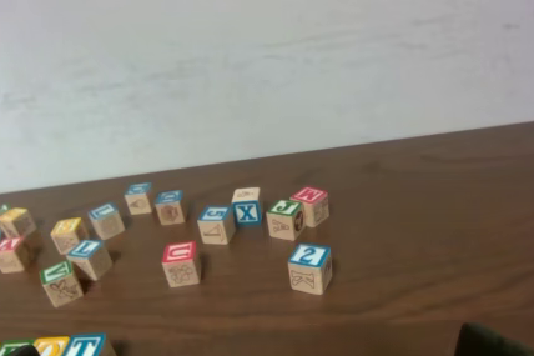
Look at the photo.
To fit around the cube seen at 181,257, the fingers should spread three centimetres.
To fit around the wooden block seen at 311,257, the fingers should spread four centimetres.
